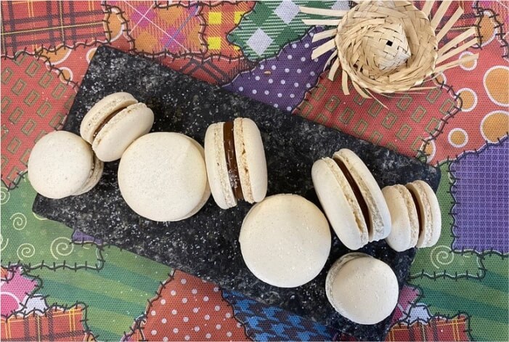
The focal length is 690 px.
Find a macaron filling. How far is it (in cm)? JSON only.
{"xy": [231, 160], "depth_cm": 36.0}
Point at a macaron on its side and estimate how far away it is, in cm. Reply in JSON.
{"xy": [367, 194], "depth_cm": 34.9}
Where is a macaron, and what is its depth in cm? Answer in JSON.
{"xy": [351, 199], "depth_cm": 34.9}
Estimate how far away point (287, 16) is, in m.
0.414
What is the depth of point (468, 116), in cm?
40.9
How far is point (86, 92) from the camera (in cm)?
40.2
